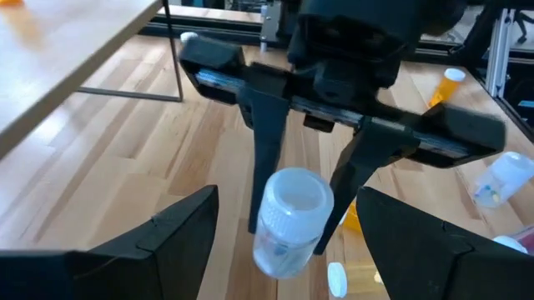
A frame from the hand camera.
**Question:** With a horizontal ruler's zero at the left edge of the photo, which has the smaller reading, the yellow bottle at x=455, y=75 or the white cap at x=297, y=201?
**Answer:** the white cap

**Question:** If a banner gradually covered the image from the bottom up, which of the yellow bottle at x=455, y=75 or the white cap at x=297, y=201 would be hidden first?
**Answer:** the white cap

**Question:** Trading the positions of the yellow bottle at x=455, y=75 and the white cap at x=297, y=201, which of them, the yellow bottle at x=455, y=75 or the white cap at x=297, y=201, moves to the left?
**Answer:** the yellow bottle

